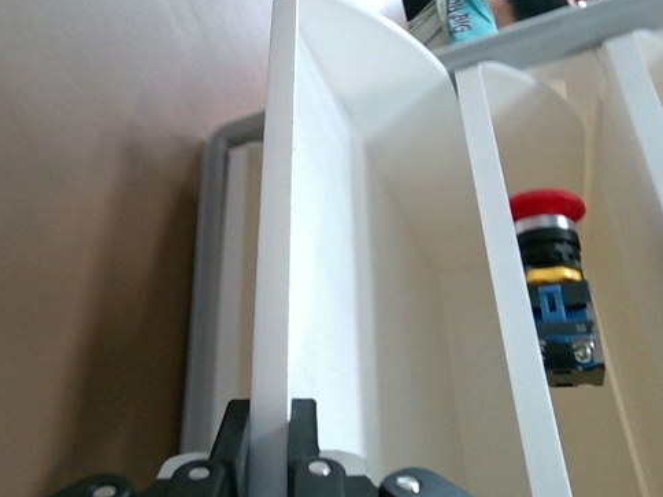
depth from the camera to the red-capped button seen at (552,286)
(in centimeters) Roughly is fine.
22 cm
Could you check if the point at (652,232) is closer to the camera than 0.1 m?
no
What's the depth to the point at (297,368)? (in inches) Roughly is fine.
7 in
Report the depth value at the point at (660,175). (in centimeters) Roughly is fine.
22 cm
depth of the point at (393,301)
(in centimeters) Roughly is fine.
28 cm
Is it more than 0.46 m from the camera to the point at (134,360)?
no
